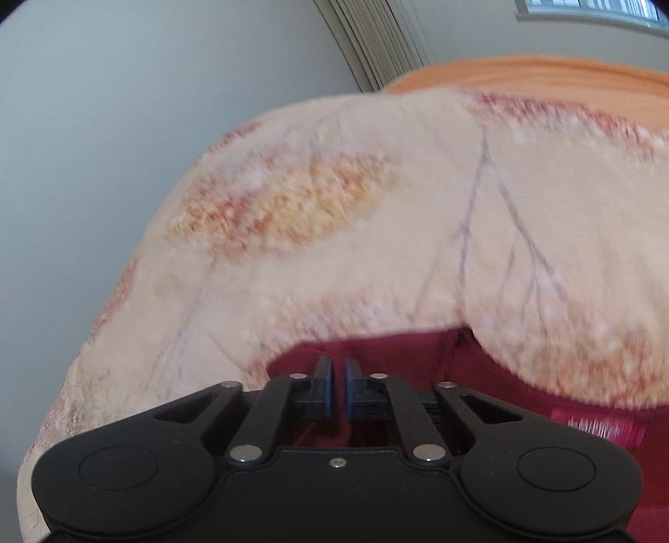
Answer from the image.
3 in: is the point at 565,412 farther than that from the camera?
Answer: Yes
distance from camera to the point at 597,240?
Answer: Approx. 14.3 cm
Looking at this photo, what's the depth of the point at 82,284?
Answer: Approx. 91.7 cm
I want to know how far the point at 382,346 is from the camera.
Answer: Approx. 16.5 cm
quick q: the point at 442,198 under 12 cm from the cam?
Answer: No
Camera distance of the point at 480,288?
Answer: Approx. 16.8 cm
